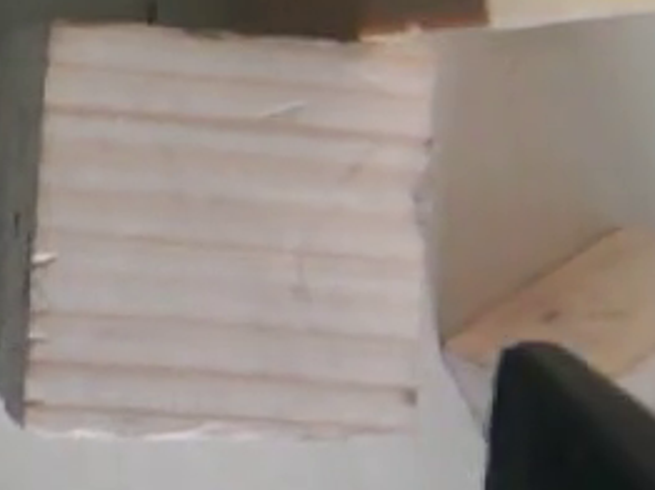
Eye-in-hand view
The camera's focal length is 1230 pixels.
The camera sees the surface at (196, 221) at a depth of 0.148 m.
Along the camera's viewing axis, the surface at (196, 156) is 0.148 m out.
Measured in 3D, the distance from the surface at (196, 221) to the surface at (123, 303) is 0.013 m.
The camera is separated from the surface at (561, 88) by 0.223 m.
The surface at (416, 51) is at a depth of 0.156 m.
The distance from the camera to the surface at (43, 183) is 0.141 m.
